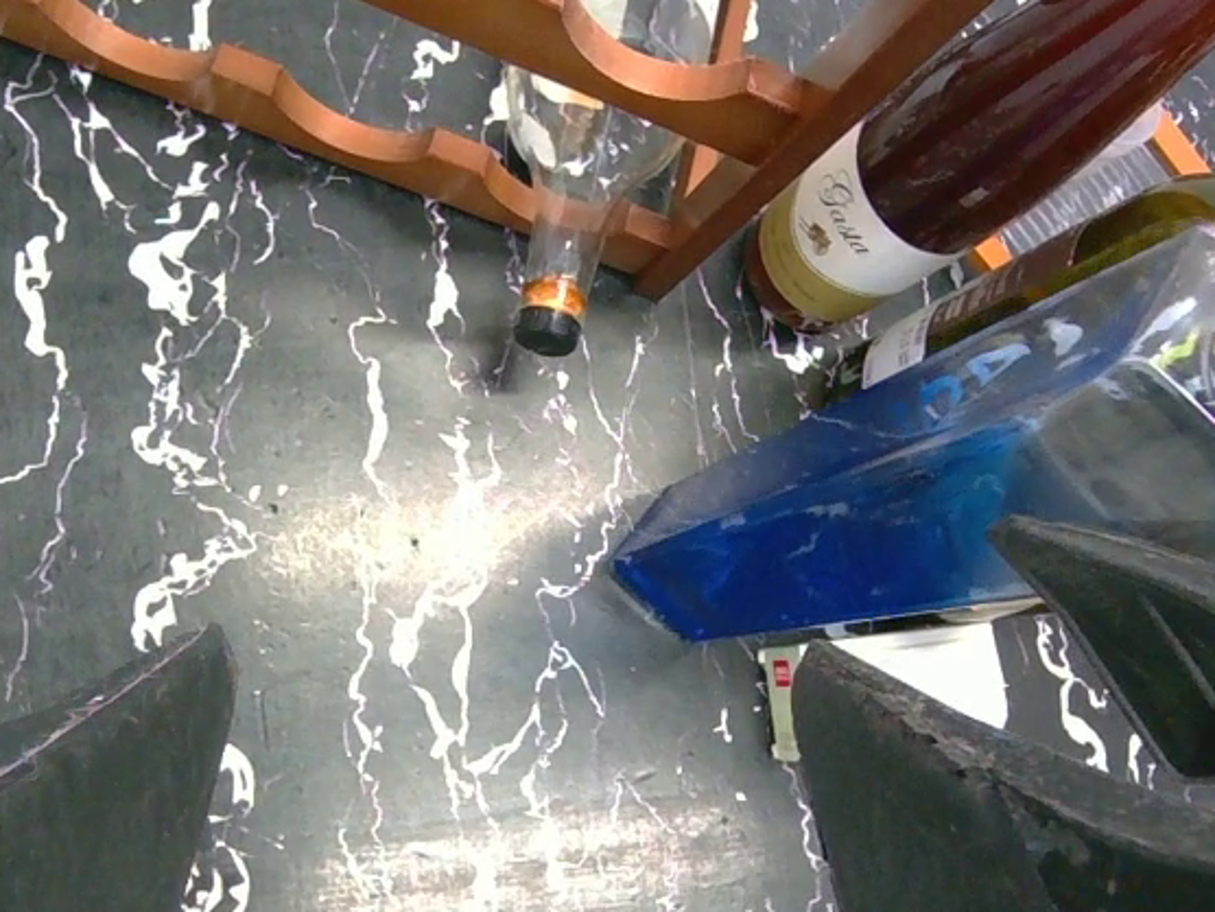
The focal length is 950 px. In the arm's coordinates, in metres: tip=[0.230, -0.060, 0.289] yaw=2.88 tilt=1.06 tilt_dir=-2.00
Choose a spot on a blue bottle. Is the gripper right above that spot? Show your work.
Blue bottle: pixel (1152, 414)
Spot straight below the gripper: (327, 672)
Gap right in the picture ≈ 0.145 m
Gap up in the picture ≈ 0.051 m
Picture right, in the arm's axes = (cos(yaw), sin(yaw)) = (cos(2.88), sin(2.88)) = (-0.966, 0.259)
Picture up, in the arm's axes = (-sin(yaw), cos(yaw)) = (-0.259, -0.966)
Move = gap right × picture right + gap up × picture up = 0.145 × (-0.966, 0.259) + 0.051 × (-0.259, -0.966) = (-0.153, -0.012) m
New position = tip + move = (0.230, -0.060) + (-0.153, -0.012) = (0.077, -0.072) m
Distance to move = √((-0.153)² + (-0.012)²) = 0.153 m
Lined up (within 0.02 m)? 0.153 ≥ 0.02, so no
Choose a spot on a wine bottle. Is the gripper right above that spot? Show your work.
Wine bottle: pixel (1036, 88)
Spot straight below the gripper: (327, 672)
Gap right in the picture ≈ 0.218 m
Gap up in the picture ≈ 0.200 m
Picture right, in the arm's axes = (cos(yaw), sin(yaw)) = (cos(2.88), sin(2.88)) = (-0.966, 0.259)
Picture up, in the arm's axes = (-sin(yaw), cos(yaw)) = (-0.259, -0.966)
Move = gap right × picture right + gap up × picture up = 0.218 × (-0.966, 0.259) + 0.200 × (-0.259, -0.966) = (-0.262, -0.137) m
New position = tip + move = (0.230, -0.060) + (-0.262, -0.137) = (-0.032, -0.197) m
Distance to move = √((-0.262)² + (-0.137)²) = 0.296 m
Lined up (within 0.02 m)? 0.296 ≥ 0.02, so no
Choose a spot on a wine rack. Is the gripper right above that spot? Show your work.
Wine rack: pixel (759, 114)
Spot straight below the gripper: (327, 672)
Gap right in the picture ≈ 0.131 m
Gap up in the picture ≈ 0.196 m
Picture right, in the arm's axes = (cos(yaw), sin(yaw)) = (cos(2.88), sin(2.88)) = (-0.966, 0.259)
Picture up, in the arm's axes = (-sin(yaw), cos(yaw)) = (-0.259, -0.966)
Move = gap right × picture right + gap up × picture up = 0.131 × (-0.966, 0.259) + 0.196 × (-0.259, -0.966) = (-0.177, -0.155) m
New position = tip + move = (0.230, -0.060) + (-0.177, -0.155) = (0.053, -0.215) m
Distance to move = √((-0.177)² + (-0.155)²) = 0.235 m
Lined up (within 0.02 m)? 0.235 ≥ 0.02, so no
